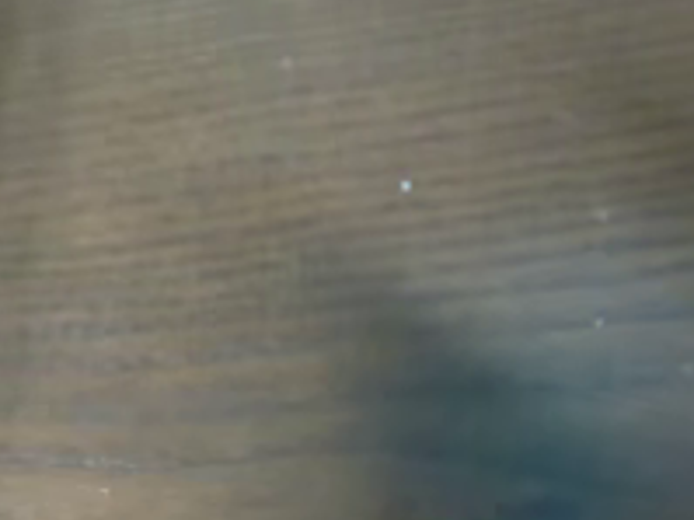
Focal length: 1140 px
pixel (x=102, y=511) observed depth = 21 cm
pixel (x=158, y=266) depth (from camera) = 24 cm
range pixel (x=127, y=43) to pixel (x=5, y=493) = 10 cm
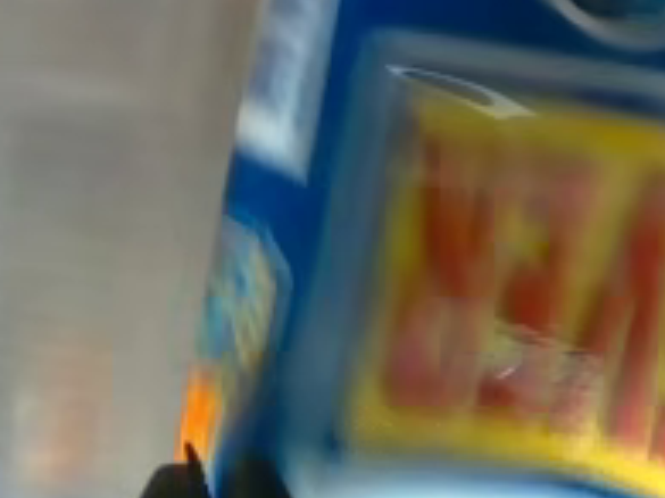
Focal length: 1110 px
pixel (x=158, y=243) observed depth = 18 cm
pixel (x=202, y=226) depth (from camera) = 18 cm
range pixel (x=202, y=226) to pixel (x=69, y=496) = 6 cm
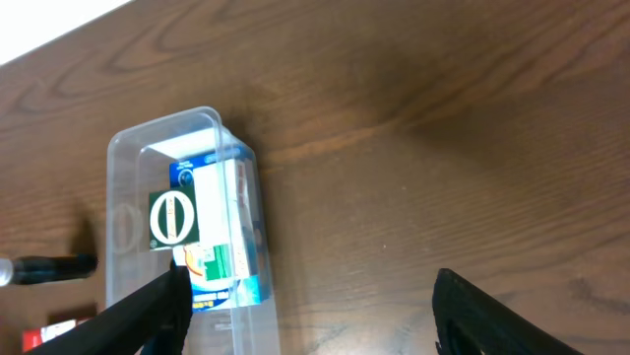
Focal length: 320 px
pixel (x=248, y=109) observed depth = 41 cm
pixel (x=338, y=324) depth (from camera) = 33 cm
range pixel (x=315, y=102) to pixel (x=338, y=324) = 25 cm
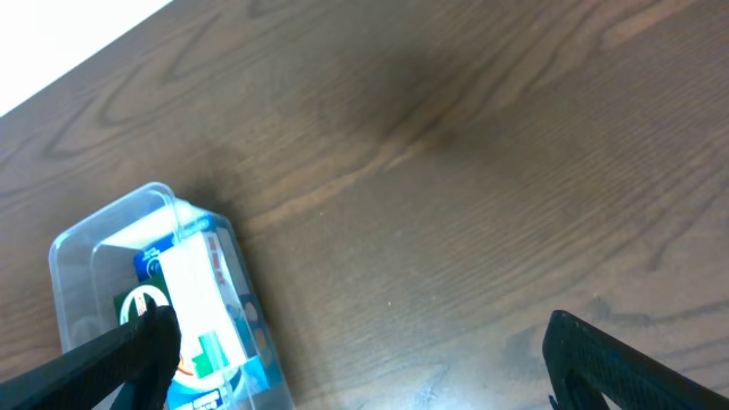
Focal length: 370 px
pixel (x=369, y=181) observed depth = 36 cm
pixel (x=351, y=204) depth (from camera) = 36 cm
range pixel (x=445, y=42) to pixel (x=369, y=181) = 16 cm
